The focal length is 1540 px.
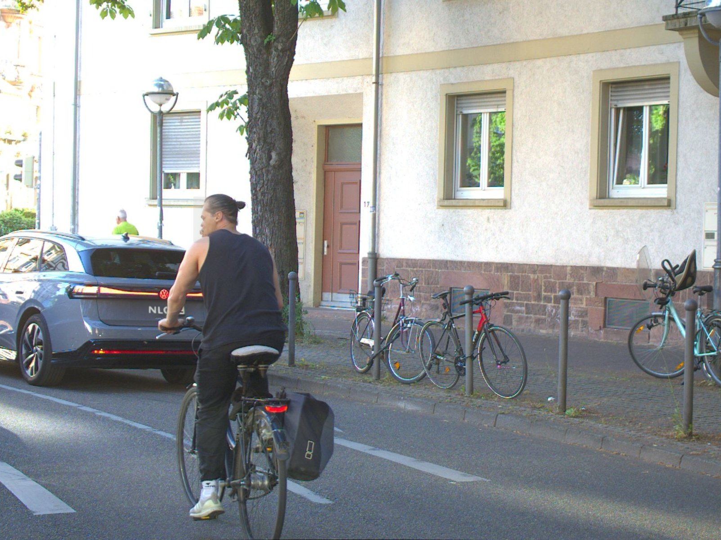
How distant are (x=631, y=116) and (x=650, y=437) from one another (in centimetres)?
929

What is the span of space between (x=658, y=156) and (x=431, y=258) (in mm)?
4386

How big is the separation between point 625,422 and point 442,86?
11.0 m

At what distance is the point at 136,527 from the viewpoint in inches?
319

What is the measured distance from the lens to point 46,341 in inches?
596

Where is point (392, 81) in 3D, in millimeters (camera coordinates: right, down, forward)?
(486, -2860, 23556)

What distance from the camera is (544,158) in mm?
21261

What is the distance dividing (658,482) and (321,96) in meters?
15.5

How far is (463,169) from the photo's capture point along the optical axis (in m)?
22.7

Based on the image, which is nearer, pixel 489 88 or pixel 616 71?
pixel 616 71

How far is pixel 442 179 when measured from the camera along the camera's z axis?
22882 millimetres

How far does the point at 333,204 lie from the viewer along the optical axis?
84.0 ft

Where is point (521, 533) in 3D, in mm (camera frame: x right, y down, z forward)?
(852, 1383, 8174)

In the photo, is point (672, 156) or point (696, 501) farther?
point (672, 156)

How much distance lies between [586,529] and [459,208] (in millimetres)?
14356

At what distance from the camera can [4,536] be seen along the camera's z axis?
7.80 metres

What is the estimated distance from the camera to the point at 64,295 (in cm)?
1487

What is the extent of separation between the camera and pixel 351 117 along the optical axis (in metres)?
25.1

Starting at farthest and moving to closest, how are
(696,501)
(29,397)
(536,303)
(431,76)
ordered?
(431,76), (536,303), (29,397), (696,501)

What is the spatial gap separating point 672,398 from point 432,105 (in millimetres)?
9780

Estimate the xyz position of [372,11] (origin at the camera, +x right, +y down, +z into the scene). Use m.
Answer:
(0.20, -4.00, 23.95)

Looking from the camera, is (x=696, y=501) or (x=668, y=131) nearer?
(x=696, y=501)

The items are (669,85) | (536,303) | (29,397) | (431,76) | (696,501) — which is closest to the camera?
(696,501)
